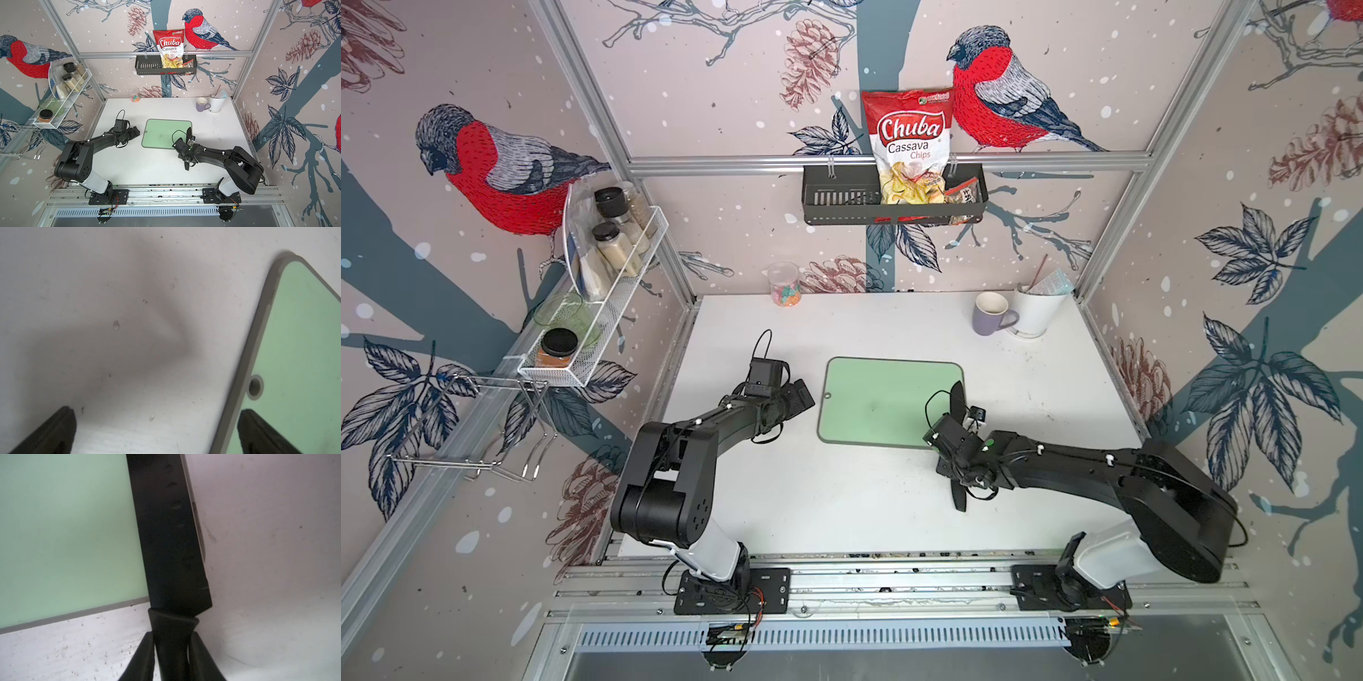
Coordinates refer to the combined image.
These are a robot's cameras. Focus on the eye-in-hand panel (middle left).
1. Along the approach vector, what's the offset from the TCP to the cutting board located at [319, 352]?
Something like 72 mm.
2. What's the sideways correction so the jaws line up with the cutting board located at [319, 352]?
151 mm right.
